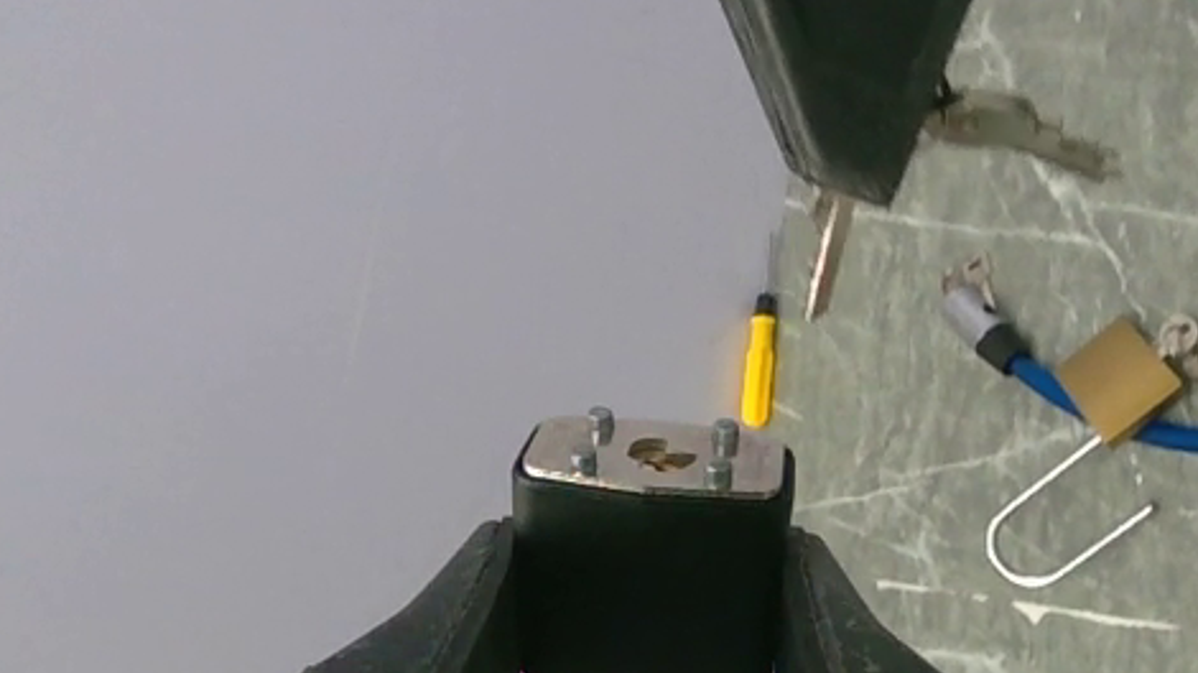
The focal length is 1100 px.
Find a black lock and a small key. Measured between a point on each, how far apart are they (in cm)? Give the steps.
Black lock: pixel (648, 503), depth ≈ 12.8 cm
Small key: pixel (987, 121), depth ≈ 15.1 cm
Offset across the image ≈ 6.8 cm
Depth offset = 15.1 - 12.8 = 2.3 cm
Total distance = √(offset across the image² + depth offset²) = √(6.8² + 2.3²) = 7.2 cm
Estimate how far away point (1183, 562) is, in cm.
50.9
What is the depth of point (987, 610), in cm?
60.5
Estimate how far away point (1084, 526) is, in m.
0.560
